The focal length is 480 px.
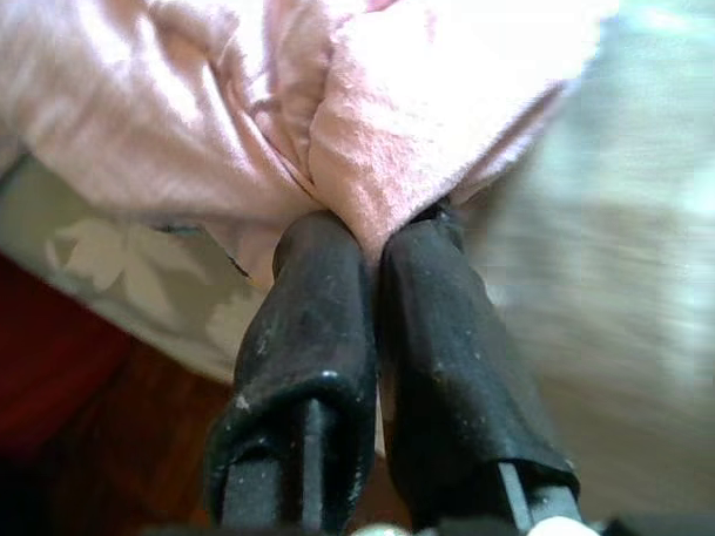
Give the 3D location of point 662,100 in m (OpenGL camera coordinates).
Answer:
(0.073, 0.040, -0.111)

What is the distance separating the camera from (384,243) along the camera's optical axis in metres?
0.078

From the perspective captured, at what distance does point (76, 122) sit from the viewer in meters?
0.122

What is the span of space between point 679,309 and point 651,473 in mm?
40

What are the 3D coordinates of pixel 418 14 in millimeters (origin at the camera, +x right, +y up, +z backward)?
(11, 46, -83)

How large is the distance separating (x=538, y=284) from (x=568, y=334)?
1.4 centimetres

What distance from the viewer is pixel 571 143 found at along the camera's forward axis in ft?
0.360

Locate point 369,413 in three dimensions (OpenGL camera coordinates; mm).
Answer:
(1, -19, -62)

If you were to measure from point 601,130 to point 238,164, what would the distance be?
85 millimetres

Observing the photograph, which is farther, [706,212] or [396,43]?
[706,212]

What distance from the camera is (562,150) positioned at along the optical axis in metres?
0.109

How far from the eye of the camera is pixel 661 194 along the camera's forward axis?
0.109 metres

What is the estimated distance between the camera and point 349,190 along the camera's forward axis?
0.257ft

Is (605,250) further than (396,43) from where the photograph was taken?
Yes

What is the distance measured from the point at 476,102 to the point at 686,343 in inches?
2.84

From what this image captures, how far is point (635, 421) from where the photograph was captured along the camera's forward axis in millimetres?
110

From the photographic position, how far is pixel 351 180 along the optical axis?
0.078 meters

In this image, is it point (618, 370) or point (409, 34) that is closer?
point (409, 34)

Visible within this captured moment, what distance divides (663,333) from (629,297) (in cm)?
1.0

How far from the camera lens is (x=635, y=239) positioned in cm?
11.0
